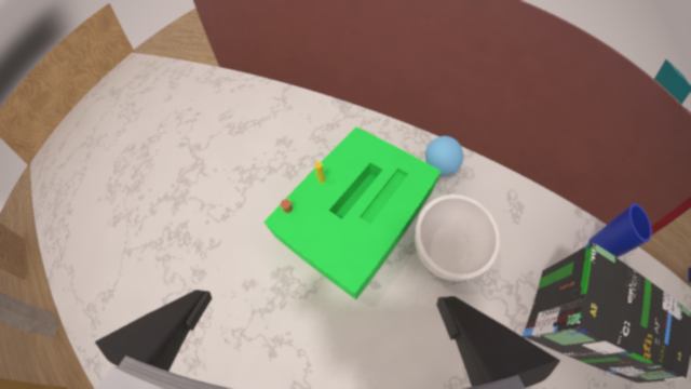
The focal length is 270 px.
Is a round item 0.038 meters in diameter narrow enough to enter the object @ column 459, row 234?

Yep

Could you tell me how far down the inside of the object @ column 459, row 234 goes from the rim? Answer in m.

Approximately 0.038 meters

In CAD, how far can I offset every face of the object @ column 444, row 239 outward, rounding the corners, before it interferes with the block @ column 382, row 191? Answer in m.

Approximately 0.006 meters

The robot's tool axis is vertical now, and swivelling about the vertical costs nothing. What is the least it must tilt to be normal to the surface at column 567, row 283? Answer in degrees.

Approximately 90 degrees

